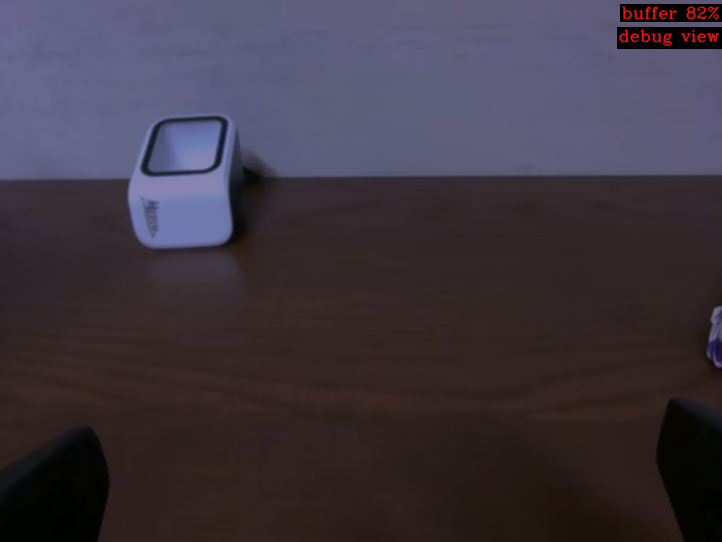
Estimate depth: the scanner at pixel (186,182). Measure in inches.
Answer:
Approximately 18.5 inches
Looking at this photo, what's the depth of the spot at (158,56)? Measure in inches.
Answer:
Approximately 22.4 inches
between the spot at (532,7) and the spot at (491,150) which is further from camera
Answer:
The spot at (491,150)
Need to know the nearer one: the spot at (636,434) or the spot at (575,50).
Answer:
The spot at (636,434)
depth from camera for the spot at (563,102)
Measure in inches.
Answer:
Approximately 21.6 inches
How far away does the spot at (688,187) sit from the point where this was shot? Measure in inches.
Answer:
Approximately 22.0 inches
